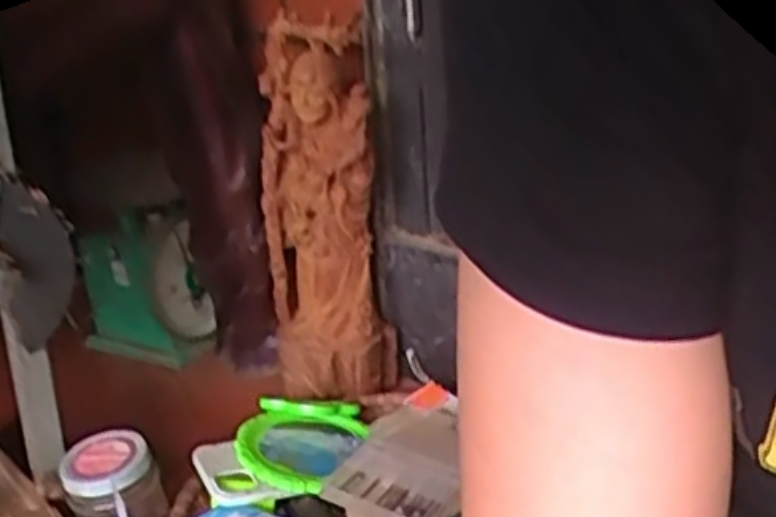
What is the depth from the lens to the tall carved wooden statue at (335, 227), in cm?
88.3
